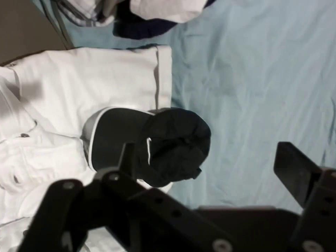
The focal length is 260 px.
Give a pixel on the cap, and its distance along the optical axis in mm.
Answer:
[180, 140], 498 mm

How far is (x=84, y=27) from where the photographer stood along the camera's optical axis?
365 millimetres

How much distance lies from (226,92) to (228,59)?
0.246 feet

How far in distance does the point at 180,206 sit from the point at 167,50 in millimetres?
389

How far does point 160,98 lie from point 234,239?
16.19 inches

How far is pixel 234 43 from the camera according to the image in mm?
574

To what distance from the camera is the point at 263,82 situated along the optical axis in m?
0.685

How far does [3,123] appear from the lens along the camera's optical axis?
0.966 feet

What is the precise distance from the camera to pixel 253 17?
0.592m

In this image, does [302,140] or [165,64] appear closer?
[165,64]

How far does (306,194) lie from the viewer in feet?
0.434

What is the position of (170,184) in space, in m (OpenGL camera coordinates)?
(0.004, -0.117, -0.512)

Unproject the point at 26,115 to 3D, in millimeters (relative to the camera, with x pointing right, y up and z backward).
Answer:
(-176, 13, -313)

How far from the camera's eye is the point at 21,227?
1.093 ft

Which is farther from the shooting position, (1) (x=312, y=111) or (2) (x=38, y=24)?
(1) (x=312, y=111)

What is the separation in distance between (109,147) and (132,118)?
0.063m

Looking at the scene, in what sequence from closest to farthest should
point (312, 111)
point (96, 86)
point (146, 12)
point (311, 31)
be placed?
point (146, 12) → point (96, 86) → point (311, 31) → point (312, 111)

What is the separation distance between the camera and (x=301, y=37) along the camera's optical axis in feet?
2.443
